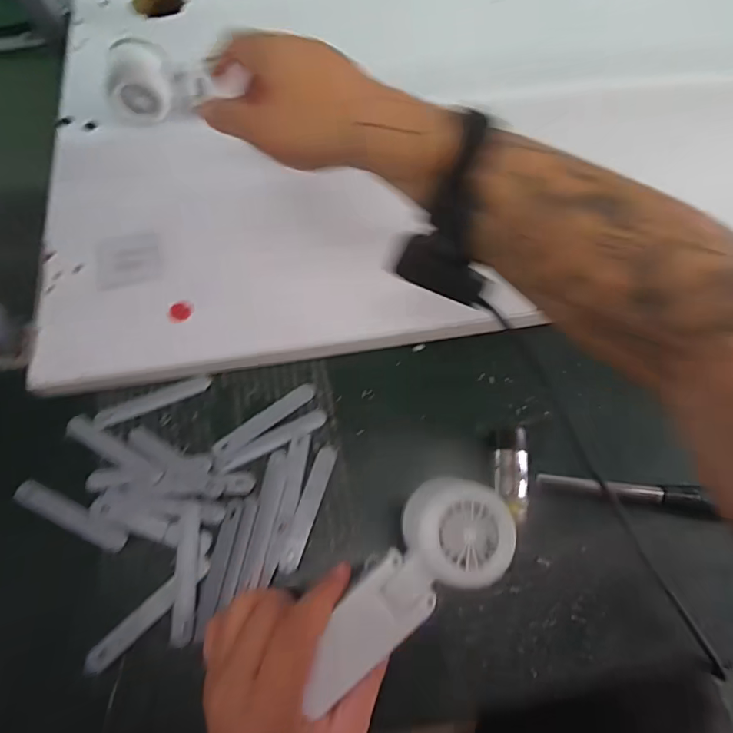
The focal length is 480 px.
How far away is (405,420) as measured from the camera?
0.404 meters

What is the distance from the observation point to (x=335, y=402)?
406mm

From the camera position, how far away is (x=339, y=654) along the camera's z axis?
0.268 metres

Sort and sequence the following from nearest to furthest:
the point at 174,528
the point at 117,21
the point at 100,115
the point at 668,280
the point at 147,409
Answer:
1. the point at 668,280
2. the point at 174,528
3. the point at 147,409
4. the point at 100,115
5. the point at 117,21

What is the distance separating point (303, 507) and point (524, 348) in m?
0.236

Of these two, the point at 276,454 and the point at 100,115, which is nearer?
the point at 276,454

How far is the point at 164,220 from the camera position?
448 millimetres

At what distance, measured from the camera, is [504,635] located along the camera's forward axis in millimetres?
339

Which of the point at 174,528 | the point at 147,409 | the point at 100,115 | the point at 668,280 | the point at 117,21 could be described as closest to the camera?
the point at 668,280

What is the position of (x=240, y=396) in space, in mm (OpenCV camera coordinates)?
(-107, 25, 408)

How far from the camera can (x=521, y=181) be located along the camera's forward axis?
0.829 ft

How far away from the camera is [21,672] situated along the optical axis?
38.4 centimetres

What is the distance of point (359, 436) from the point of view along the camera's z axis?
0.397 m

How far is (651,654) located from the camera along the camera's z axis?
329 millimetres

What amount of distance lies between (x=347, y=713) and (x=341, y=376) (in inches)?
9.37

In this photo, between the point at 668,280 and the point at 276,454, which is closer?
the point at 668,280

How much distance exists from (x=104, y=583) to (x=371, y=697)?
0.680 ft

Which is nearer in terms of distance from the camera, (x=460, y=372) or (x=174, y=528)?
(x=174, y=528)

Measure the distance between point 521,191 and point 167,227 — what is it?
1.092 feet

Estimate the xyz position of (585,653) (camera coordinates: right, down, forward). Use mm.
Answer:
(151, 198, 330)

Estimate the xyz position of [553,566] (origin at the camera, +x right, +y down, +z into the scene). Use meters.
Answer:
(0.139, 0.148, 0.354)

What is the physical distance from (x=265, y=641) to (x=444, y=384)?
237 mm

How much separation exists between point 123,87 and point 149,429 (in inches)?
13.37
